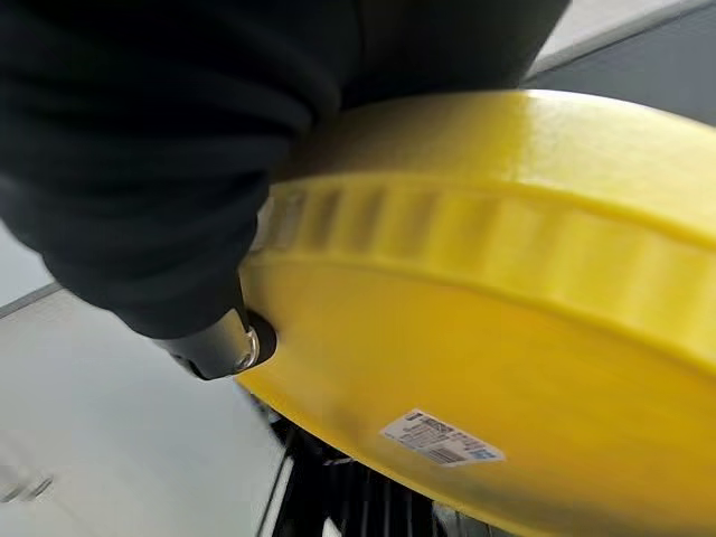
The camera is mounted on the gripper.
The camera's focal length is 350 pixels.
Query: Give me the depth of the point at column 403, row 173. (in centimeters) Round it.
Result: Somewhere near 6 centimeters.
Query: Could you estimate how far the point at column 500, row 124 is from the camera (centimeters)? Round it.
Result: Looks like 6 centimeters.
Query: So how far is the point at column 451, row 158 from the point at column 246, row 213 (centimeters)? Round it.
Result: I get 4 centimeters.
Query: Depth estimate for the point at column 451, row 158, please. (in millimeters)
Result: The camera is 62 millimeters from the point at column 451, row 158.
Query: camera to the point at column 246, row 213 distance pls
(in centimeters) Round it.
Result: The camera is 7 centimeters from the point at column 246, row 213.
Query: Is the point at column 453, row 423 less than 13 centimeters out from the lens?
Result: no
